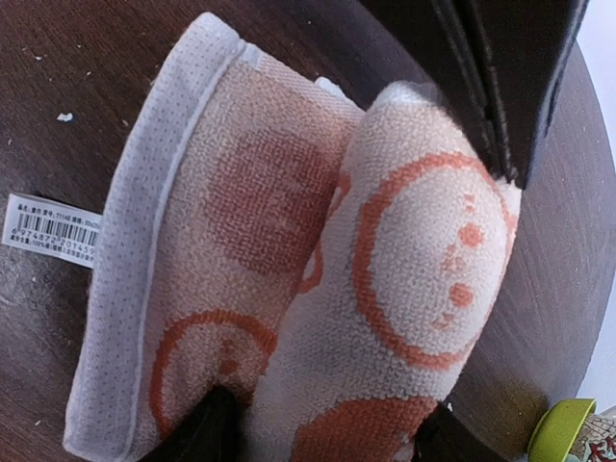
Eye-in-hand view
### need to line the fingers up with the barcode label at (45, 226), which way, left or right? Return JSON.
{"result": "left"}

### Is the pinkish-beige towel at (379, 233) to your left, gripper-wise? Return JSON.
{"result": false}

